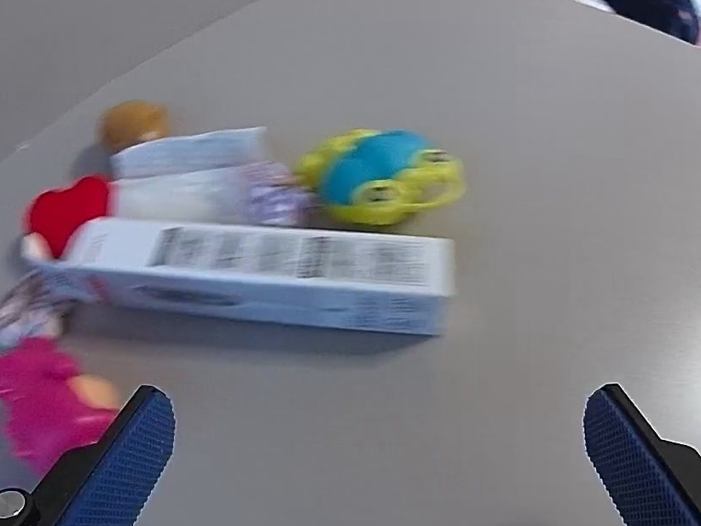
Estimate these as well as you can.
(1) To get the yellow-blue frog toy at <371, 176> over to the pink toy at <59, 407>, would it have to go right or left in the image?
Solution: left
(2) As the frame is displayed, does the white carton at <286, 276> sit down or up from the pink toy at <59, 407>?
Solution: up
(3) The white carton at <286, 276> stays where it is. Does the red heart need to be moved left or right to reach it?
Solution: right
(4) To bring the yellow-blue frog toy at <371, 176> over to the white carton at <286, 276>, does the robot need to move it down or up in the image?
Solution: down
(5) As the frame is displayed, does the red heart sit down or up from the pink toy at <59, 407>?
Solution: up
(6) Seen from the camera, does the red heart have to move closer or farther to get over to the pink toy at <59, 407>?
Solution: closer
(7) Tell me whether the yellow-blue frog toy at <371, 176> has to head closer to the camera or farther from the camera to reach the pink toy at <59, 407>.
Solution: closer
